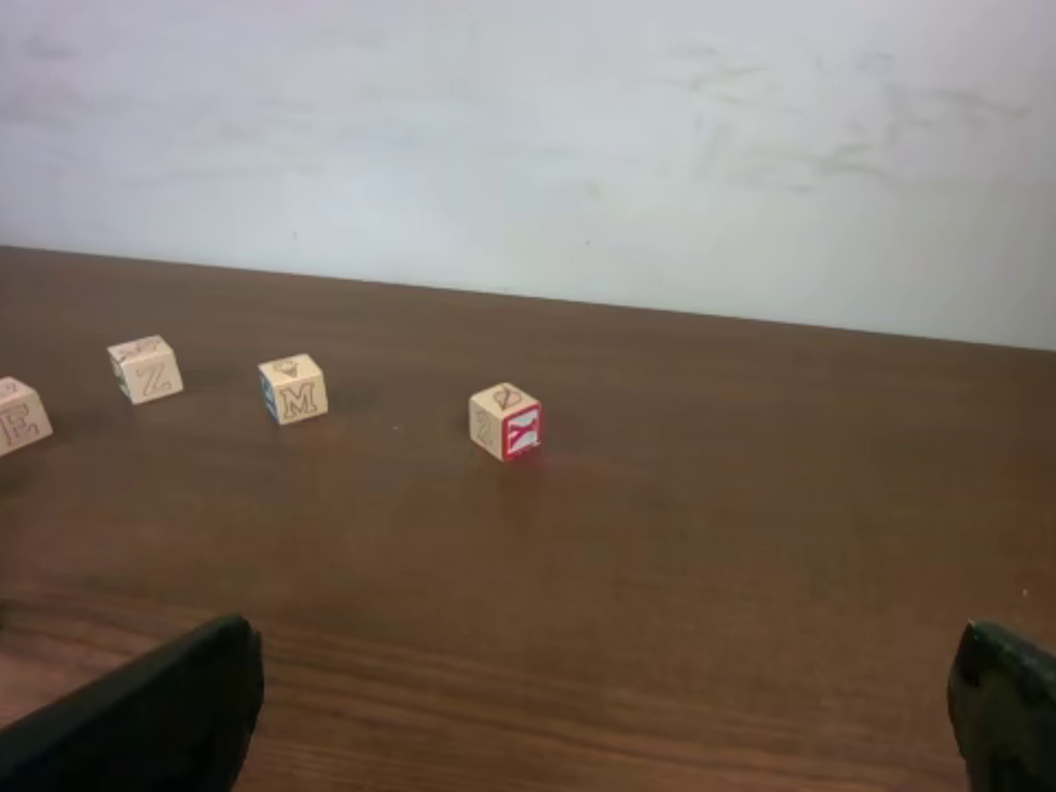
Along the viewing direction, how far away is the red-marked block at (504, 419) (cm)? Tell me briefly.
The red-marked block at (504, 419) appears at a camera distance of 40.4 centimetres.
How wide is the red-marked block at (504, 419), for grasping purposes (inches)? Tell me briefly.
Edge to edge, the red-marked block at (504, 419) spans 1.7 inches.
